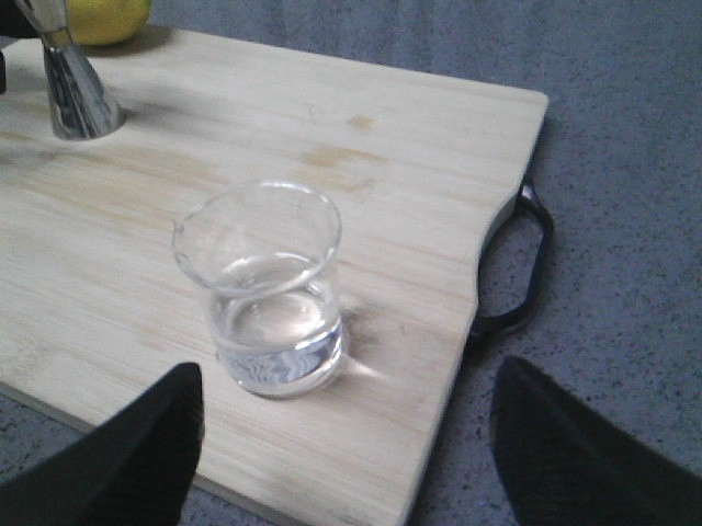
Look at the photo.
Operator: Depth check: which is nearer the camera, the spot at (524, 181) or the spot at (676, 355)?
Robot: the spot at (676, 355)
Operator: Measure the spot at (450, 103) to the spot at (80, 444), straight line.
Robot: 28.3 cm
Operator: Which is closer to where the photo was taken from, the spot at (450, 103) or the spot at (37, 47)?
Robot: the spot at (450, 103)
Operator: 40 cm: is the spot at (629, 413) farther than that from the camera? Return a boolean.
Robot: false
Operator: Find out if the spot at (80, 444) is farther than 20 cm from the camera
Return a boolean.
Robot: false
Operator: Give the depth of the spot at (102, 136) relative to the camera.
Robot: 30.3 cm
